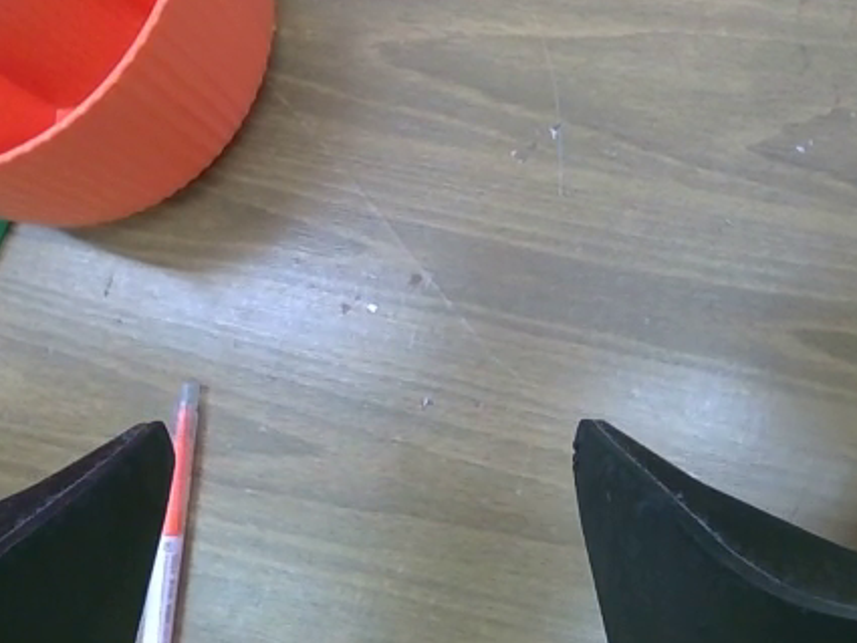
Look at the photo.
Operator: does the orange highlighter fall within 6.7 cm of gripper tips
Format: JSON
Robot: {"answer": false}
